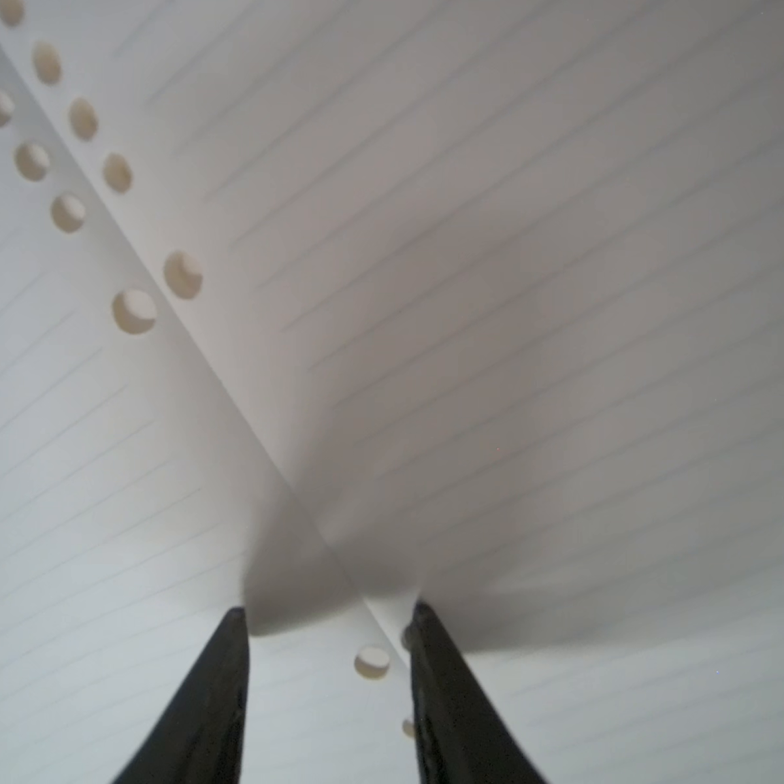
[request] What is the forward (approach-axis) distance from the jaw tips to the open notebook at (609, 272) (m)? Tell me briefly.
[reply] 0.009 m forward.
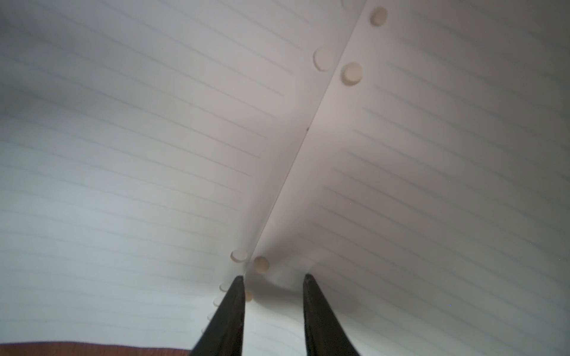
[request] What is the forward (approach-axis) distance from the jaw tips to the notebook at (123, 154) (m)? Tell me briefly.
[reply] 0.019 m forward.
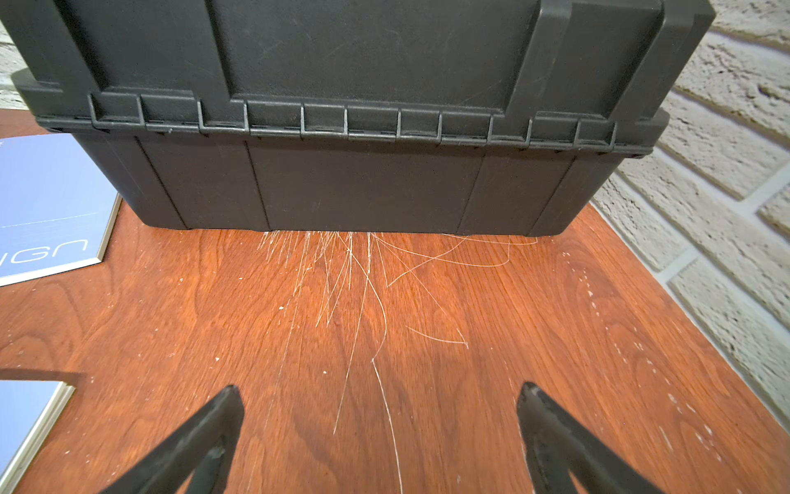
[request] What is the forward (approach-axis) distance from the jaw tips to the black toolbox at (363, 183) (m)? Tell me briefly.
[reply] 0.148 m forward.
